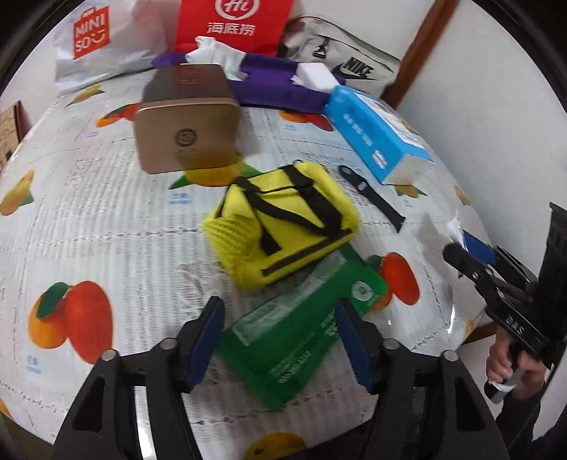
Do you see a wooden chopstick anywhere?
No.
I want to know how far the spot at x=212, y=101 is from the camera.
Approx. 122 mm.
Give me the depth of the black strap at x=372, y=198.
Approx. 210 mm.
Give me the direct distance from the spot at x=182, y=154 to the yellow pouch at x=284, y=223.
Approx. 98 mm.
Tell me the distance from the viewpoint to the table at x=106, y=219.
Approx. 121 mm.
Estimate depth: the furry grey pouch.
The camera can't see the furry grey pouch from here.
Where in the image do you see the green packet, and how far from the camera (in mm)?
x=301, y=329, 123 mm
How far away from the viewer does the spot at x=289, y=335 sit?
Approx. 119 mm.
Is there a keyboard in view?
No.
